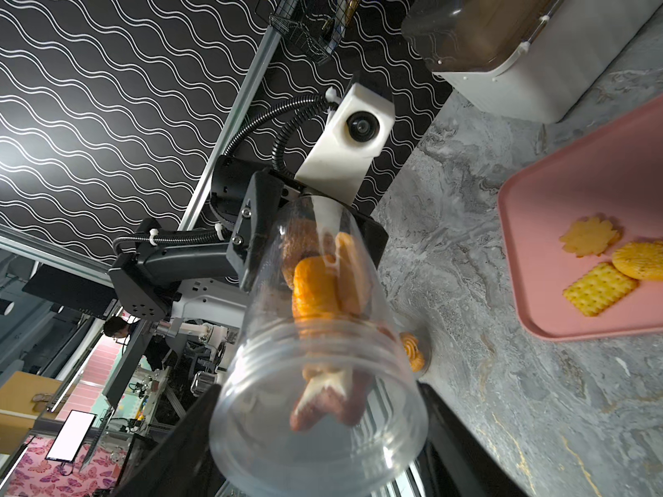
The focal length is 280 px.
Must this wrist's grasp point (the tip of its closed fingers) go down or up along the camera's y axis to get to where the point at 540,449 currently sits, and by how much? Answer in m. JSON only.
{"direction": "down", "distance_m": 0.130}

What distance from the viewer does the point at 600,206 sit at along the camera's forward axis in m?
0.309

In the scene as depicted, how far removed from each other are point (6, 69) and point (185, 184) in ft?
1.140

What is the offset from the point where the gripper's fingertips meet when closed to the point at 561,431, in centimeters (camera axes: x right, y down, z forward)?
(21.6, 11.0, 17.4)

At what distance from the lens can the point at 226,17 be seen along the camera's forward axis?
1.737 ft

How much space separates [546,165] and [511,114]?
107 millimetres

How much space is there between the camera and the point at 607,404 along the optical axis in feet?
0.829

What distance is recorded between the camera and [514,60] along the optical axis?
0.327m

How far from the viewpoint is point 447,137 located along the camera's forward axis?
1.898 ft

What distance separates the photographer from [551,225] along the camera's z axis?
34.2 centimetres

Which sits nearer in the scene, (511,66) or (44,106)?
(511,66)

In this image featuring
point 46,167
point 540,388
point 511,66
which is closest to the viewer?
point 540,388

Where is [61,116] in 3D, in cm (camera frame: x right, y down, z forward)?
(-54.6, -24.9, 53.4)

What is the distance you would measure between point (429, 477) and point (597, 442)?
0.287m

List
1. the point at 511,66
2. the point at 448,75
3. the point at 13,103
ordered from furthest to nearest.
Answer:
the point at 13,103 > the point at 448,75 > the point at 511,66

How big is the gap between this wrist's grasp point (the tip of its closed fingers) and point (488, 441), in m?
0.315

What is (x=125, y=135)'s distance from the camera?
57.2 centimetres

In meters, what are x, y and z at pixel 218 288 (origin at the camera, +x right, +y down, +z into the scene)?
(-0.181, 0.060, 0.440)

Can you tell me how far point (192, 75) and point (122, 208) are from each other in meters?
0.326

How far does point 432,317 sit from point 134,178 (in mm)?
673

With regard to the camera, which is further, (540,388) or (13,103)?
(13,103)

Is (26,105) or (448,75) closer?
(448,75)

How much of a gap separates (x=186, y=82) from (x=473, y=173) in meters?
0.583

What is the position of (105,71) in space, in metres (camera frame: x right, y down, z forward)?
(-0.443, -0.324, 0.521)

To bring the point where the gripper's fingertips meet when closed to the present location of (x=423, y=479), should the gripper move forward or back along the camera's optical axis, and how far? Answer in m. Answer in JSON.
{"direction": "back", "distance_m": 0.021}

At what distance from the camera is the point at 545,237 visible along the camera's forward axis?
0.343 meters

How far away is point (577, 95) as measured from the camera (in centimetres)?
37.3
